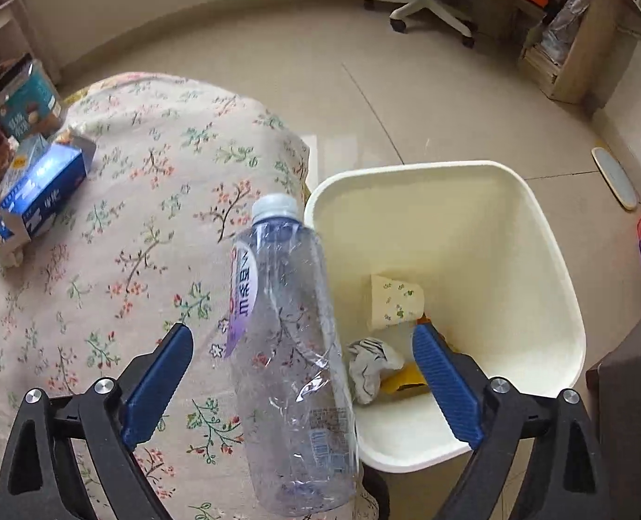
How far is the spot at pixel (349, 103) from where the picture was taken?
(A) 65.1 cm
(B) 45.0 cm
A
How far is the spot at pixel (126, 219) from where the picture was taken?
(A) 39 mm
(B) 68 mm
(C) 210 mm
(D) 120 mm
C
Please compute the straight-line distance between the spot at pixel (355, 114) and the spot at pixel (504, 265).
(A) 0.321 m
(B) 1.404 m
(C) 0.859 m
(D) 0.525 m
D
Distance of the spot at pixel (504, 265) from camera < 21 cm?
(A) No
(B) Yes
A
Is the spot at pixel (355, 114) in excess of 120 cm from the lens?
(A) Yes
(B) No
B
